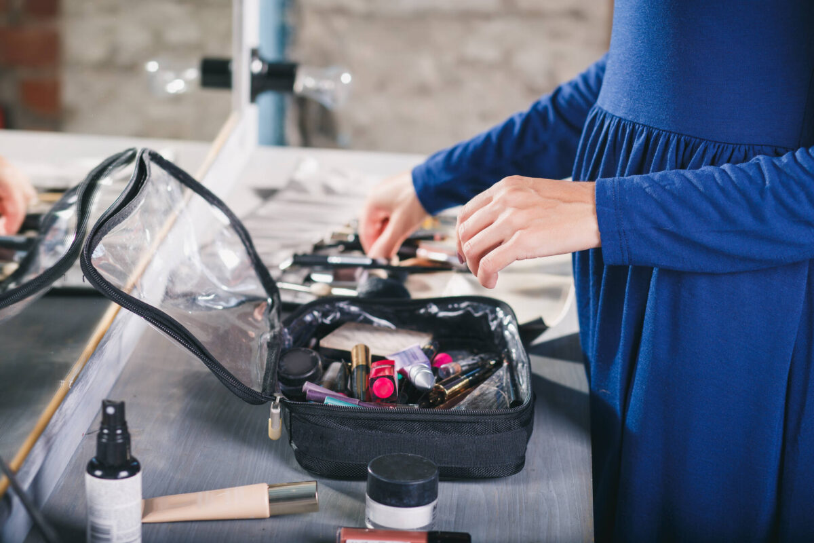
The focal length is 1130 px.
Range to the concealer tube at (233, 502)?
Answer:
~31.8 inches
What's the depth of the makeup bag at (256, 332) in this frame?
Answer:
~38.9 inches
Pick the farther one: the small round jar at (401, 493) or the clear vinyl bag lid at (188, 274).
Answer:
the clear vinyl bag lid
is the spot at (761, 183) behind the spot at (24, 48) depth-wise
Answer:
no
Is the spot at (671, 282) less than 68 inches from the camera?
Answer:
yes
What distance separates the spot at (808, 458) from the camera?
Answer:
~35.5 inches
